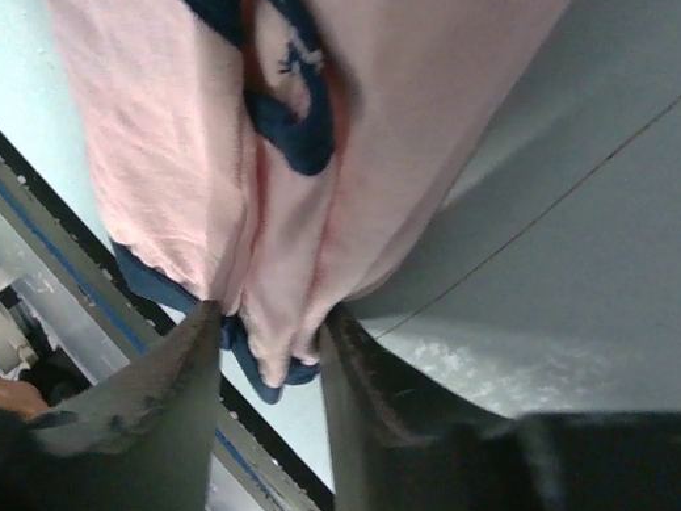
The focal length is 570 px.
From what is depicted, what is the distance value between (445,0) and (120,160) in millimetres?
82

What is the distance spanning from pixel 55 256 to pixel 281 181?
31.2 centimetres

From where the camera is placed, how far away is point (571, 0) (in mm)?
66

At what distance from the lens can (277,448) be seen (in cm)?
29.1

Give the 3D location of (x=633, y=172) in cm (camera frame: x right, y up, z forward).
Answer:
(3.6, 1.0, 7.5)

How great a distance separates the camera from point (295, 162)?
0.288 ft

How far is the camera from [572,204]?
0.273 ft

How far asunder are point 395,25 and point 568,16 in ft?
0.064

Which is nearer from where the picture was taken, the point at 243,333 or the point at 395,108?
the point at 395,108

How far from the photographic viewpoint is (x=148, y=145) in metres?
0.109

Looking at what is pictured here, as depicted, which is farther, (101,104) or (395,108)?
(101,104)

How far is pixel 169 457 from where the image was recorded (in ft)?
0.205

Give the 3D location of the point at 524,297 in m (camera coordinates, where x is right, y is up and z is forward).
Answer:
(0.031, -0.007, 0.101)

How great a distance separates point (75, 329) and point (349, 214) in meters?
0.492

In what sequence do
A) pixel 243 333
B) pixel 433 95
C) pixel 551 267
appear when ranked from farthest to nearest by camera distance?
pixel 243 333 → pixel 551 267 → pixel 433 95

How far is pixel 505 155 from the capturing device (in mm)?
85

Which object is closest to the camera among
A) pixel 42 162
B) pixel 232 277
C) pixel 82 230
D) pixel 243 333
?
pixel 232 277

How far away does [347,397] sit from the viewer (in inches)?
3.31

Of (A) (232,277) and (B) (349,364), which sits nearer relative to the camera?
(B) (349,364)

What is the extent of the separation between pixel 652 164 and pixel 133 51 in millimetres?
79

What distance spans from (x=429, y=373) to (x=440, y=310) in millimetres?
25

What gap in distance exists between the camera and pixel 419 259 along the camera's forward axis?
11.4 cm

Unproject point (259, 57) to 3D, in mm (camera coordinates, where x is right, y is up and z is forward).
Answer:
(-12, 29, 81)
